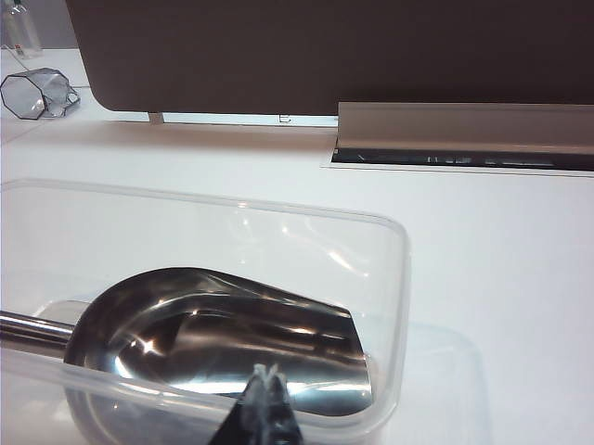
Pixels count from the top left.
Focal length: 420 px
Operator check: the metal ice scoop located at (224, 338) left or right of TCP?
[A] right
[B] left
[B]
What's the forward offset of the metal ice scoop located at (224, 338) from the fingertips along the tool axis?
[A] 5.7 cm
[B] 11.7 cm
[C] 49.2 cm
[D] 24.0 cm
[B]
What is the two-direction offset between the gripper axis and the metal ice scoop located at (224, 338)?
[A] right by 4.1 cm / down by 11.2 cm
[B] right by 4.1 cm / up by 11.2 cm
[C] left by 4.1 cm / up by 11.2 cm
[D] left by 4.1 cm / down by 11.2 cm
[D]
